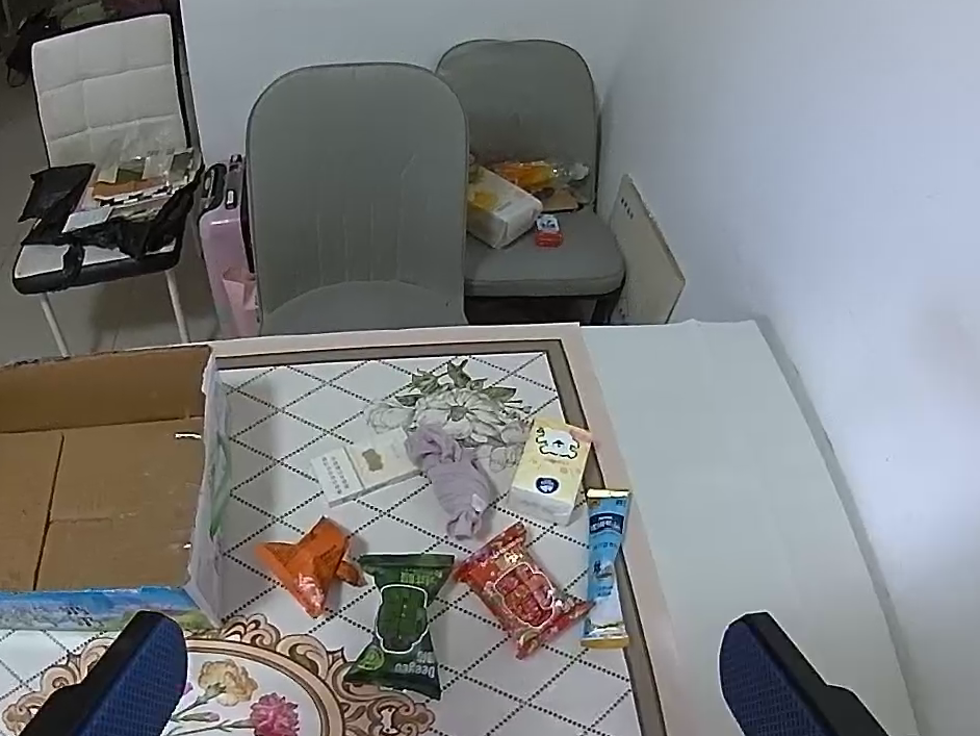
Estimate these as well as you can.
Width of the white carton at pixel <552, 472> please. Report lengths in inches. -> ~2.6 inches
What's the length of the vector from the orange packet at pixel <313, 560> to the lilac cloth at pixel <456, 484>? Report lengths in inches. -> ~6.5 inches
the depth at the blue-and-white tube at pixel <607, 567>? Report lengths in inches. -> ~23.1 inches
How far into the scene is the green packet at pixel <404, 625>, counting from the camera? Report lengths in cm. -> ~52.0 centimetres
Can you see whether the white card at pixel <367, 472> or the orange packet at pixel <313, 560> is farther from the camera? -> the white card
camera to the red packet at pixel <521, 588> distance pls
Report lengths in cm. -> ~56.7 centimetres
